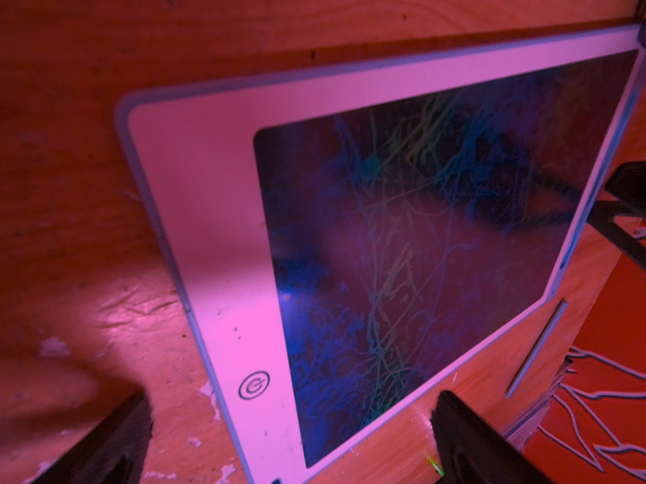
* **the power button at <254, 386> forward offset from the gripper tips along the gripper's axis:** 1.6 centimetres
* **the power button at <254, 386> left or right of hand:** left
